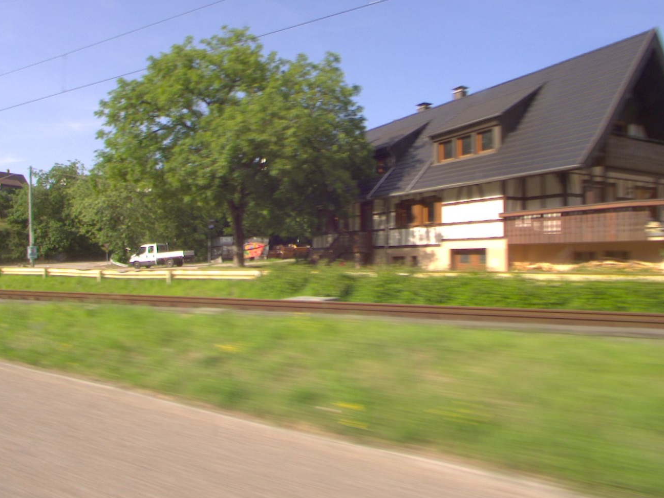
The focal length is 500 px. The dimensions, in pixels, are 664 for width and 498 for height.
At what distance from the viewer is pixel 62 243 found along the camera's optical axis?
236 ft

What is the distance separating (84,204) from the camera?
54068 millimetres

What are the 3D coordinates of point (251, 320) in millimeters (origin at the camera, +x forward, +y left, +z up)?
(6247, 1022, -861)

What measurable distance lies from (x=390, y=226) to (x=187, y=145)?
1117cm

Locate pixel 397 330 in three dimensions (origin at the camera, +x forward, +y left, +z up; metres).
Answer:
(5.66, -0.72, -0.87)

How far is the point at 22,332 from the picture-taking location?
272 inches

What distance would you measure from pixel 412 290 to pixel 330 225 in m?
18.7

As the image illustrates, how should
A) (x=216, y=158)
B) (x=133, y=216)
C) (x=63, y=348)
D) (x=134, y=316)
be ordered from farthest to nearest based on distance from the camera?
(x=133, y=216) → (x=216, y=158) → (x=134, y=316) → (x=63, y=348)

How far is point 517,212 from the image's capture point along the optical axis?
20252mm

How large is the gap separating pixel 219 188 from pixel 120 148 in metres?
5.36

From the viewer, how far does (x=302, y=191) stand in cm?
2686

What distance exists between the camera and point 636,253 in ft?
59.8

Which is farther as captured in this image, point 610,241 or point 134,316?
point 610,241

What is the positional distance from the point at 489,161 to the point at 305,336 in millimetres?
18276

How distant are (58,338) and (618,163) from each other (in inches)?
766

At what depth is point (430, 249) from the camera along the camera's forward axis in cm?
2441

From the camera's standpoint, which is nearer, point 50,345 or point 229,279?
point 50,345

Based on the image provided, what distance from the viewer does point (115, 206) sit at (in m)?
53.8

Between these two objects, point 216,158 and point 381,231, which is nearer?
point 216,158

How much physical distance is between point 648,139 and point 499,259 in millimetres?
9122

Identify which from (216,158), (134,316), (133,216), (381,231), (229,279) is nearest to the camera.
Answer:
(134,316)

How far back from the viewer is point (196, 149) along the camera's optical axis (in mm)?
25151

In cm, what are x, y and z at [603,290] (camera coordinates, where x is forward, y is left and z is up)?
(1149, -589, -87)
